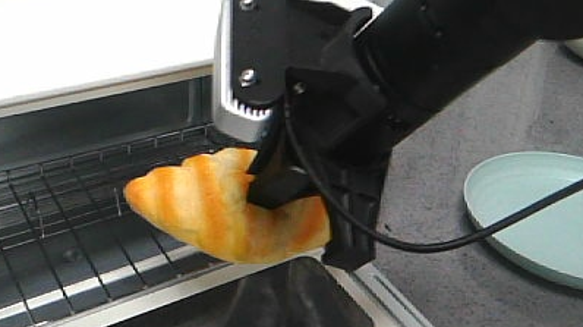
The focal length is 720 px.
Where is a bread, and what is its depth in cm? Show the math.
Location: (195, 200)
Edges: (206, 253), (246, 173)
Apparent size = √((246 − 206)² + (253 − 173)²) = 89 px
Real size ≈ 5.5 cm
Distance = focal length × real size ÷ apparent size = 720 × 5.5 ÷ 89 = 44.5 cm
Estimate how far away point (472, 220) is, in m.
0.641
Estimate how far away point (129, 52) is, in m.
0.453
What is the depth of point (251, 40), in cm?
32.1
